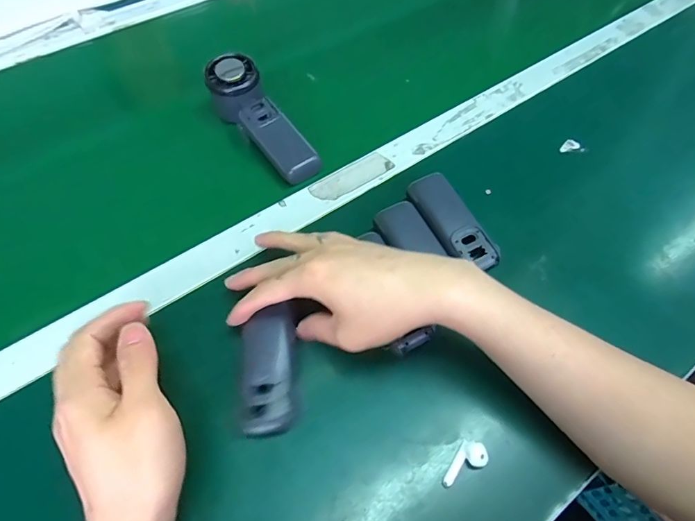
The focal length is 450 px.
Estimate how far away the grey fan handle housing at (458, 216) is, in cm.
41.8
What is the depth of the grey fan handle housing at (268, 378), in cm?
34.1
